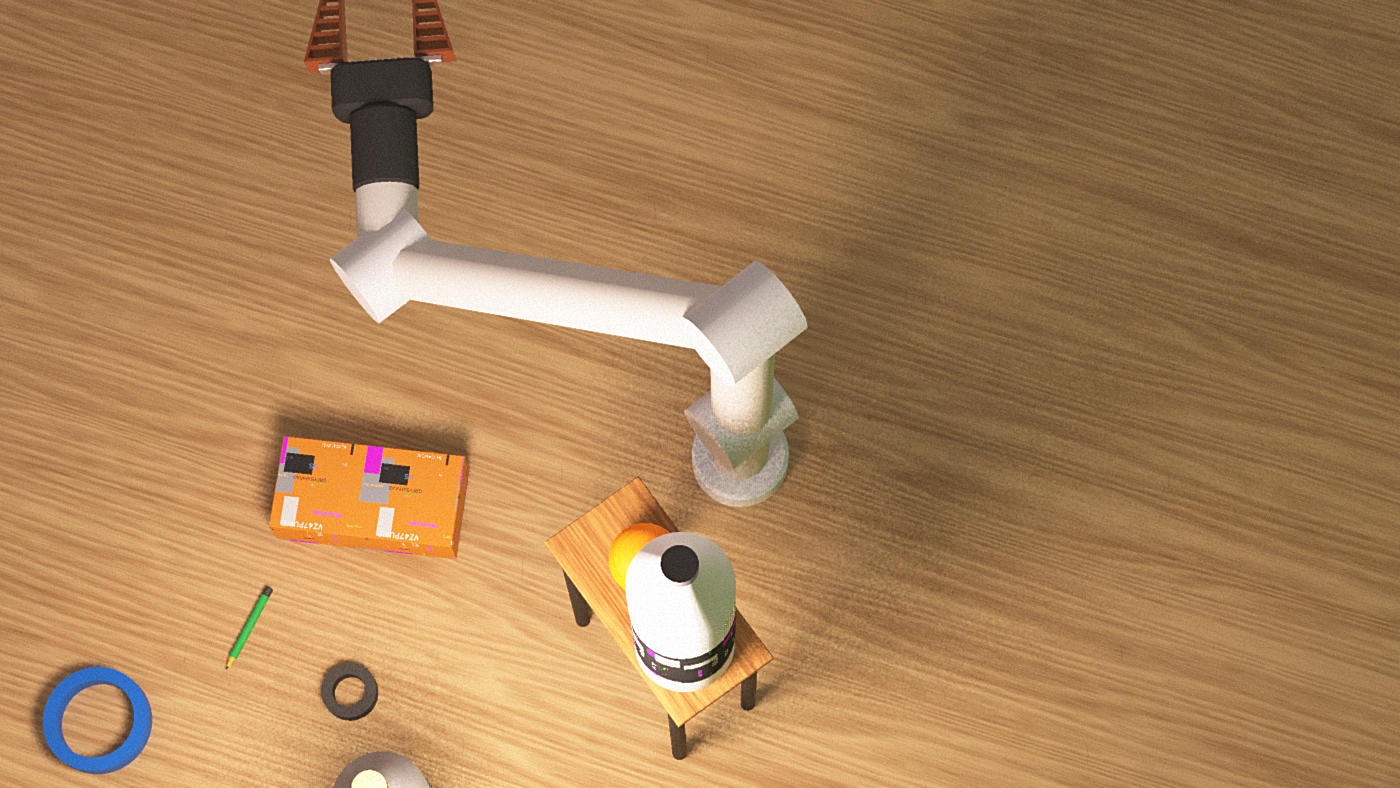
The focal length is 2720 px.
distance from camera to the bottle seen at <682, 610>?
approx. 7.0 feet
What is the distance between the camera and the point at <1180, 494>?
approx. 8.9 feet
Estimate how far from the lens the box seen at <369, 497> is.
approx. 8.8 feet
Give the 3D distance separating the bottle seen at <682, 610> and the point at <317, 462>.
approx. 2.2 feet
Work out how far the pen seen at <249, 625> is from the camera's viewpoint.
approx. 8.8 feet
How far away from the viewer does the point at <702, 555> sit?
approx. 7.0 feet
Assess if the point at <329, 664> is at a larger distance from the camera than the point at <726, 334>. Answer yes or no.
yes
